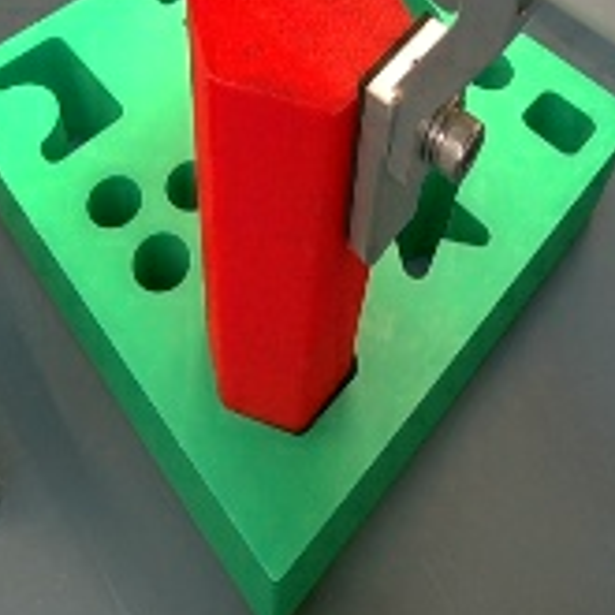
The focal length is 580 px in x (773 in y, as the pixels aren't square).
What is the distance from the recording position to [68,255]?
212mm

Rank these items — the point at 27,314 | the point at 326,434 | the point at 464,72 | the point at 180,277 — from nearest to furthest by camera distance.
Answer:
the point at 464,72 → the point at 326,434 → the point at 180,277 → the point at 27,314

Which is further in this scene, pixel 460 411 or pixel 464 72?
pixel 460 411

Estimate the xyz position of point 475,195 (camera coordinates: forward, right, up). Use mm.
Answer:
(241, 68, 34)

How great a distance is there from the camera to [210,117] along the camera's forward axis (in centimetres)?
11.6

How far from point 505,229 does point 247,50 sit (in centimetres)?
14.9

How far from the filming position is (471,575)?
0.222 m

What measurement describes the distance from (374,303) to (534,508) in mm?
91

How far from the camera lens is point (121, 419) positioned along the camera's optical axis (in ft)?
0.781

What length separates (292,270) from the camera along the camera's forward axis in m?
0.137

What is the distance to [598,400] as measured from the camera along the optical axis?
260mm

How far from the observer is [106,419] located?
23.8cm

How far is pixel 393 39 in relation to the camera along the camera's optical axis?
119 mm

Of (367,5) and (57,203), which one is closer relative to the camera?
(367,5)

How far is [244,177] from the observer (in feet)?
0.404

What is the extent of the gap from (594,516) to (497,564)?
4.4 cm

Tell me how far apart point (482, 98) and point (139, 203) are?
15.8 centimetres

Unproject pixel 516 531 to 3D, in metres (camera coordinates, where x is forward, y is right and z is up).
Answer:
(0.231, 0.080, -0.064)

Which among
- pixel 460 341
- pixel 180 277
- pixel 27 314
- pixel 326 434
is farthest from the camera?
pixel 27 314

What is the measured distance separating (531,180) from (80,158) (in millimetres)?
188

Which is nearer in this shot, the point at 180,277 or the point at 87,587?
the point at 87,587

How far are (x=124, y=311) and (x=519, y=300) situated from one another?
164 mm

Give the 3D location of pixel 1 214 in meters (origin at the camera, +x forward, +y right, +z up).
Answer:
(0.270, -0.148, 0.034)
